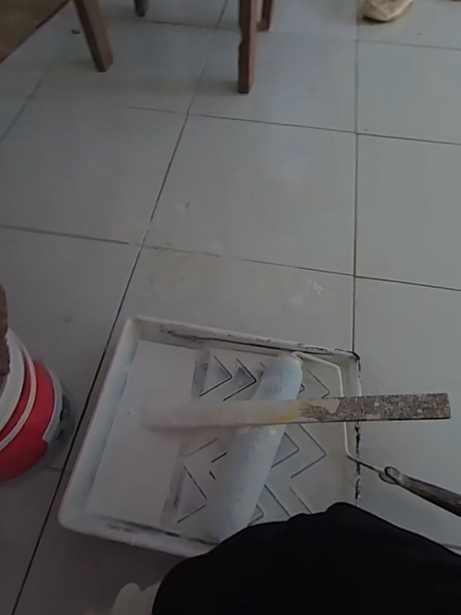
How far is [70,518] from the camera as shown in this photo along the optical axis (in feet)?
1.47

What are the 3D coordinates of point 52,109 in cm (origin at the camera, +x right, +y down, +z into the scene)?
(-46.7, -51.8, 97.8)

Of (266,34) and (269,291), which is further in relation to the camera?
(266,34)

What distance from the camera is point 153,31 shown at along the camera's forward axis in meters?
1.15

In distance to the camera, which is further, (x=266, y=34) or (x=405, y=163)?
(x=266, y=34)

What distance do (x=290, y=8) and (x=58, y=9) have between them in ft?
2.31

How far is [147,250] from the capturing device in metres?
0.70

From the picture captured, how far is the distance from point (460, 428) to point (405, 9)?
46.21 inches

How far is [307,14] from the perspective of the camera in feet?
3.75

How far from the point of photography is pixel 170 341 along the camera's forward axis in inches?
22.53

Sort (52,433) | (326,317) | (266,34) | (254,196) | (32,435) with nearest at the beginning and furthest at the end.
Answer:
(32,435)
(52,433)
(326,317)
(254,196)
(266,34)

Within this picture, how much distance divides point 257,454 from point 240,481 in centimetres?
3.8

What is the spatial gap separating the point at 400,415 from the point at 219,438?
236 millimetres

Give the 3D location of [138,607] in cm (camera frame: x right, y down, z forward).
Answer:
(-6.7, 21.7, 27.0)

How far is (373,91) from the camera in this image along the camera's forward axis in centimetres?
94.2

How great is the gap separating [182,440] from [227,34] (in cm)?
108.6

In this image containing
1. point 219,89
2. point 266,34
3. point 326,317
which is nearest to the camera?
point 326,317

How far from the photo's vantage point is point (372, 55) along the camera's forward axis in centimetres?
102.7

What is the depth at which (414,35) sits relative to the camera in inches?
42.22

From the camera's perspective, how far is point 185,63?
39.60 inches

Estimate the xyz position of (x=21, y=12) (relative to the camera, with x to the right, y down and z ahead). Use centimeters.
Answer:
(-59.9, -84.7, 107.0)

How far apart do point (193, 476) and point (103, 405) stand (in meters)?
0.16

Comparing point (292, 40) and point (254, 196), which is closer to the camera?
point (254, 196)
